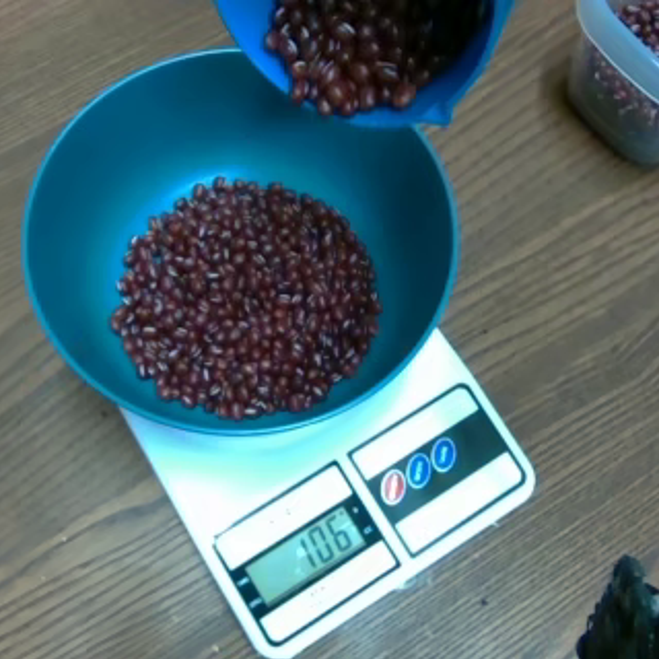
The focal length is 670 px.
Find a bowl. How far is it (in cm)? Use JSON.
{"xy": [190, 122], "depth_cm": 31.0}
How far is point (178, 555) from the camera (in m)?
0.319
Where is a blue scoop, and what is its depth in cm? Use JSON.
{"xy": [250, 29], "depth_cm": 20.0}
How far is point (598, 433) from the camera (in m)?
0.340
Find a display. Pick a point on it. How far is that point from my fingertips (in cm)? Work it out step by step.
Where the fingertips would meet: at (280, 609), depth ≈ 9.5 cm
Display: at (328, 542), depth ≈ 30.6 cm
Ahead = object depth − fingertip depth = 30.6 − 9.5 = 21.1 cm
Right of the fingertips ≈ 2.0 cm
Down from the fingertips ≈ 4.4 cm
Distance = √(ahead² + right² + down²) = √(21.1² + 2.0² + 4.4²) = 21.6 cm
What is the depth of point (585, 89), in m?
0.374
